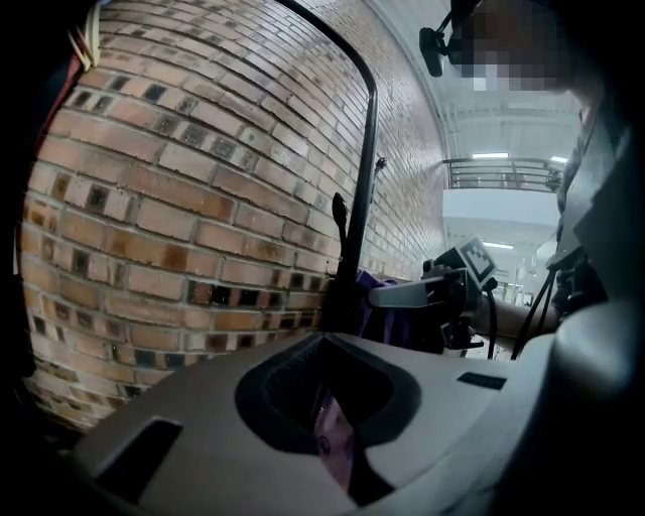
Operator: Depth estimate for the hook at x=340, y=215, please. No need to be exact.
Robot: 19cm
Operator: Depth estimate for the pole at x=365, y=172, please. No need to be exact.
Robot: 21cm
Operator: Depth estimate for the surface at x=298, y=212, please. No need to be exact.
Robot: 41cm
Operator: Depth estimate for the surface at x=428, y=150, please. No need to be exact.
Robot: 153cm
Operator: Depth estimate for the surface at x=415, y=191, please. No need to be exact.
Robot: 112cm
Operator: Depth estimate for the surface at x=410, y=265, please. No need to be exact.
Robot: 119cm
